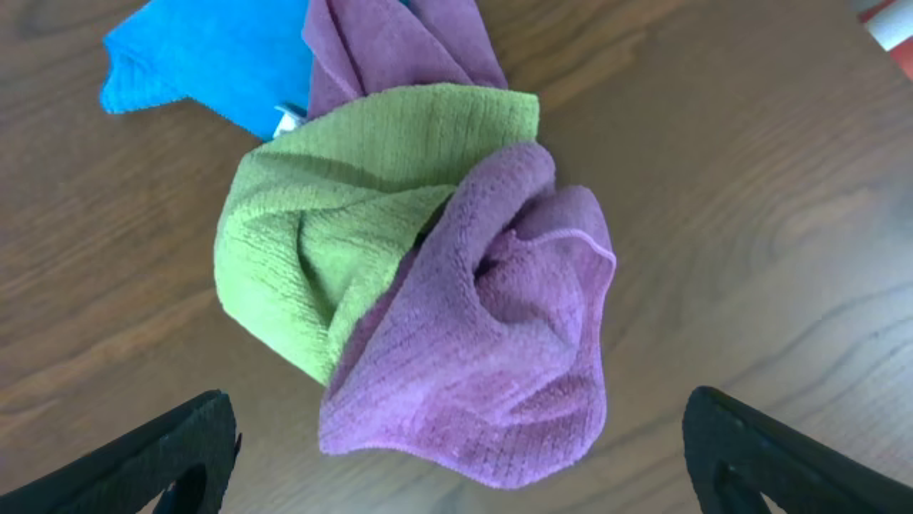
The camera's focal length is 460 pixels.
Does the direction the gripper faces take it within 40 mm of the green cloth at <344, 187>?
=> no
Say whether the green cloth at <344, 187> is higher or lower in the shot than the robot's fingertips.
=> higher
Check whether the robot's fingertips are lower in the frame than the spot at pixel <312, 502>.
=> no
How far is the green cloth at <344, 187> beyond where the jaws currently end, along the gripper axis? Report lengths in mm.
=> 170
